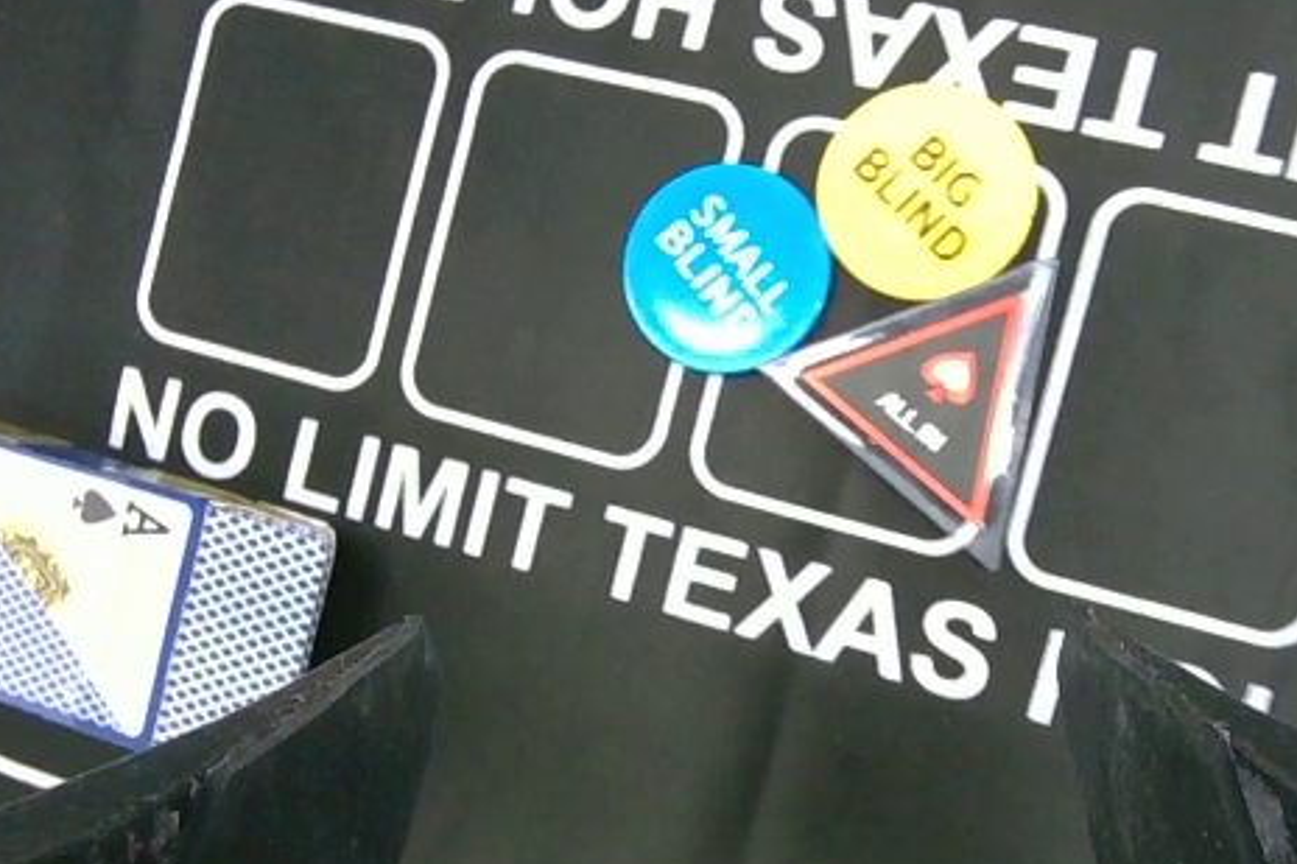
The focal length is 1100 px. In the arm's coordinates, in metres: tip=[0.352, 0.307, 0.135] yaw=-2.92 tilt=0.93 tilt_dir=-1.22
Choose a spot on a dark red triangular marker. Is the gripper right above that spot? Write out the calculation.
Dark red triangular marker: pixel (923, 390)
Going straight down, the gripper lands at: (842, 609)
Gap right in the image ≈ 0.021 m
Gap up in the image ≈ 0.051 m
Image right, in the arm's axes = (cos(yaw), sin(yaw)) = (cos(-2.92), sin(-2.92)) = (-0.976, -0.220)
Image up, in the arm's axes = (-sin(yaw), cos(yaw)) = (0.220, -0.976)
Move = gap right * image right + gap up * image up = 0.021 * (-0.976, -0.220) + 0.051 * (0.220, -0.976) = (-0.009, -0.054) m
Target = tip + move = (0.352, 0.307) + (-0.009, -0.054) = (0.343, 0.253) m
Length of the move = sqrt((-0.009)^2 + (-0.054)^2) = 0.055 m
Lined up (within 0.02 m)? 0.055 >= 0.02, so no
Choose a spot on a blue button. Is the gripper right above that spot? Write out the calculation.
Blue button: pixel (730, 261)
Going straight down, the gripper lands at: (842, 609)
Gap right in the image ≈ -0.024 m
Gap up in the image ≈ 0.083 m
Image right, in the arm's axes = (cos(yaw), sin(yaw)) = (cos(-2.92), sin(-2.92)) = (-0.976, -0.220)
Image up, in the arm's axes = (-sin(yaw), cos(yaw)) = (0.220, -0.976)
Move = gap right * image right + gap up * image up = -0.024 * (-0.976, -0.220) + 0.083 * (0.220, -0.976) = (0.042, -0.076) m
Target = tip + move = (0.352, 0.307) + (0.042, -0.076) = (0.394, 0.231) m
Length of the move = sqrt(0.042^2 + (-0.076)^2) = 0.087 m
Lined up (within 0.02 m)? 0.087 >= 0.02, so no
